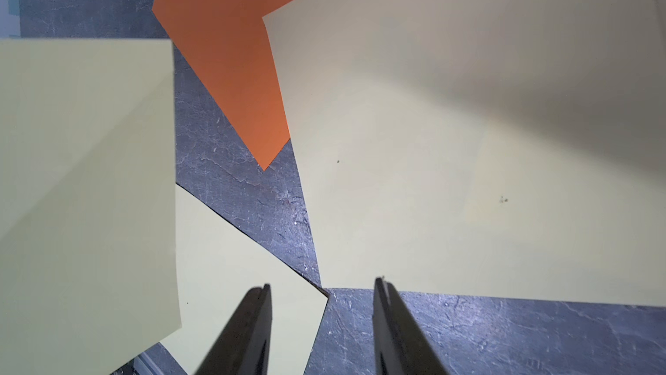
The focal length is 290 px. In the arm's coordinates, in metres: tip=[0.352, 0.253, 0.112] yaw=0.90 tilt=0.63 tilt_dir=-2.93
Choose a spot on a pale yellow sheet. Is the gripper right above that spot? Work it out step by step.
Pale yellow sheet: pixel (226, 265)
Spot straight below the gripper: (398, 221)
Error right in the picture ≈ -0.156 m
Error up in the picture ≈ -0.065 m
Picture right, in the arm's axes = (cos(yaw), sin(yaw)) = (cos(0.90), sin(0.90)) = (0.622, 0.783)
Picture up, in the arm's axes = (-sin(yaw), cos(yaw)) = (-0.783, 0.622)
Move = error right * picture right + error up * picture up = -0.156 * (0.622, 0.783) + (-0.065) * (-0.783, 0.622) = (-0.046, -0.163) m
Target = tip + move = (0.352, 0.253) + (-0.046, -0.163) = (0.306, 0.090) m
Length of the move = sqrt((-0.046)^2 + (-0.163)^2) = 0.169 m
Lined up (within 0.02 m)? 0.169 >= 0.02, so no
